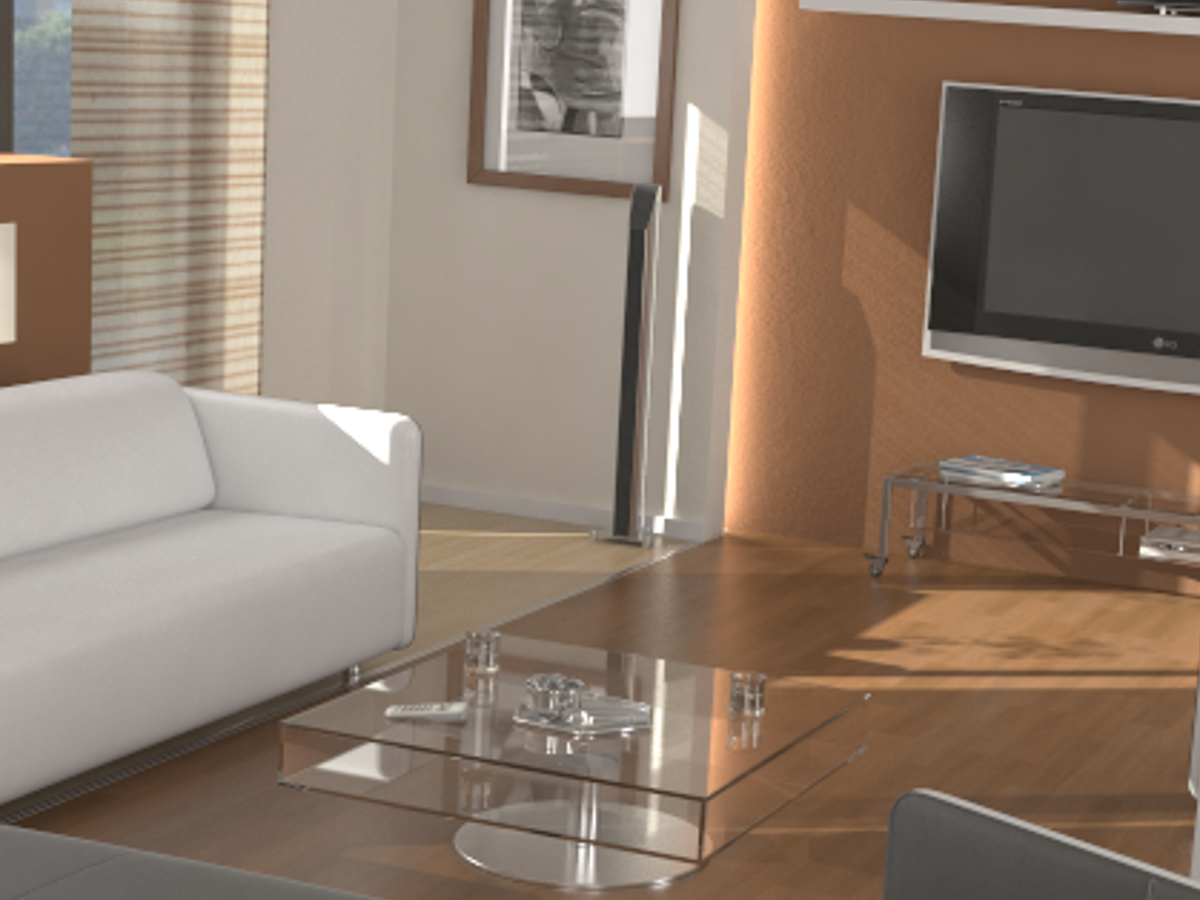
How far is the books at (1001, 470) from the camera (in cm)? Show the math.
Endpoints: (938, 462), (1061, 482)
Real size: about 39.7 cm
Size in the image = sqrt((1061 - 938)^2 + (482 - 462)^2) = 125 px
Focal length: about 2540 px
Distance from the camera = focal length * real size / size in the image = 2540 * 39.7 / 125 = 806.7 cm
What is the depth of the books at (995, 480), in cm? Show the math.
Endpoints: (941, 472), (1062, 483)
Real size: about 38.7 cm
Size in the image = sqrt((1062 - 941)^2 + (483 - 472)^2) = 121 px
Distance from the camera = focal length * real size / size in the image = 2540 * 38.7 / 121 = 812.4 cm
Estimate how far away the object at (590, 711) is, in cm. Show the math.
Endpoints: (515, 716), (650, 711)
Real size: about 27.3 cm
Size in the image = sqrt((650 - 515)^2 + (716 - 711)^2) = 135 px
Distance from the camera = focal length * real size / size in the image = 2540 * 27.3 / 135 = 513.6 cm
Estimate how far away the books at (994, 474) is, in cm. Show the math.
Endpoints: (939, 466), (1062, 482)
Real size: about 39.7 cm
Size in the image = sqrt((1062 - 939)^2 + (482 - 466)^2) = 124 px
Distance from the camera = focal length * real size / size in the image = 2540 * 39.7 / 124 = 813.2 cm
